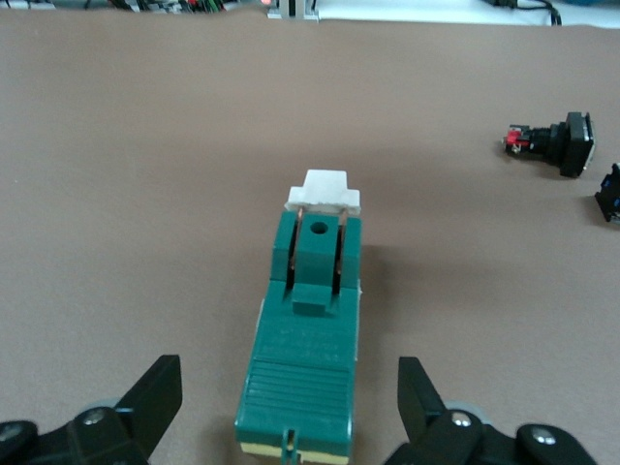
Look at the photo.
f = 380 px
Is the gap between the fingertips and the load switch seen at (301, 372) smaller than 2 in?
yep
